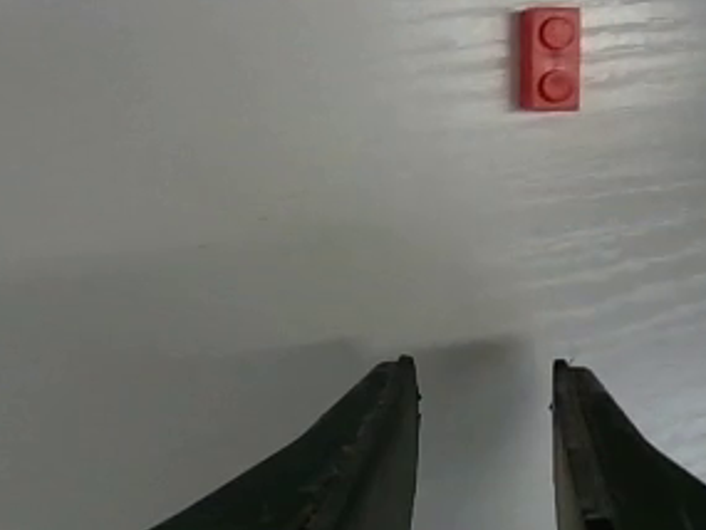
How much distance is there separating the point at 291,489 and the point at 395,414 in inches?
1.31

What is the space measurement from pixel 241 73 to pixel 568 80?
0.165 feet

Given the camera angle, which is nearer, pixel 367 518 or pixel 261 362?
pixel 367 518

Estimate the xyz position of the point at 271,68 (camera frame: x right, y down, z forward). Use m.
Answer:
(-0.012, -0.030, 0.154)

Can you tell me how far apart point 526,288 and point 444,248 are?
0.051ft

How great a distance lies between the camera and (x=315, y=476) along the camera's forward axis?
0.327ft

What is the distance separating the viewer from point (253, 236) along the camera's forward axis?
159 millimetres

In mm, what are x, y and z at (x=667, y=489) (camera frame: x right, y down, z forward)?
(30, 21, 89)

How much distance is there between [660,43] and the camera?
0.154 metres

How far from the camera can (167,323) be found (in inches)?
6.34

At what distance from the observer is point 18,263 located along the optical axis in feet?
0.522

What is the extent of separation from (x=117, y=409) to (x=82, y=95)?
0.050 m

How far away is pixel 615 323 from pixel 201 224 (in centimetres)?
7.0

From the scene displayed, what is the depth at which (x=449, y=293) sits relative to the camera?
0.528 ft

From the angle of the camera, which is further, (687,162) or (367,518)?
(687,162)

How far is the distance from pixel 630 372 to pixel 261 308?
2.50 inches

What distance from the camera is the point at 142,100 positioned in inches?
6.10

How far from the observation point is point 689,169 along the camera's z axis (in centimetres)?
15.8

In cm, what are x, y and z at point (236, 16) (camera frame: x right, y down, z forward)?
(-1.7, -3.8, 15.3)

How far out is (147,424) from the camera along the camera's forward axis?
0.538 ft

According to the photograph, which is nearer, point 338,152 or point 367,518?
point 367,518
